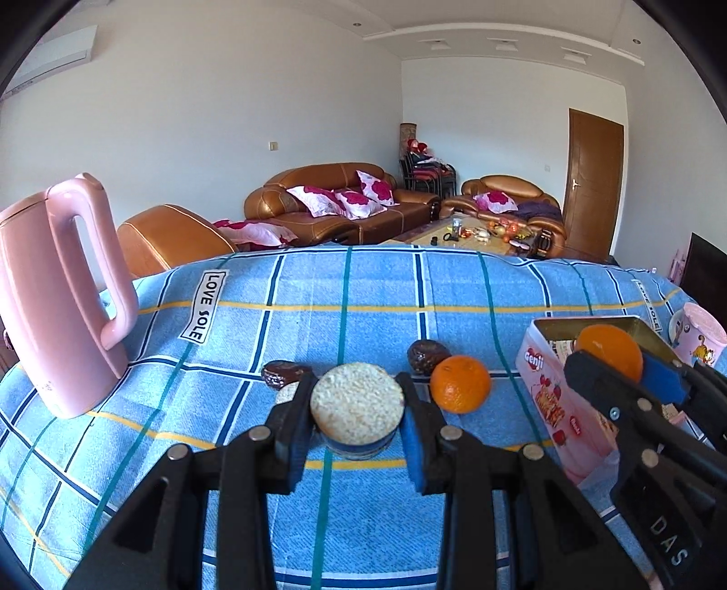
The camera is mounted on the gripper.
Input: how much further is point 310,145 than point 506,326 from the cam
Answer in meters.
Output: 2.28
Input: how much further is point 541,136 than point 370,299 from the cam
Answer in meters.
Output: 2.37
Input: how much further is point 294,162 than point 388,337 from the cam
Answer in meters.
Output: 2.22
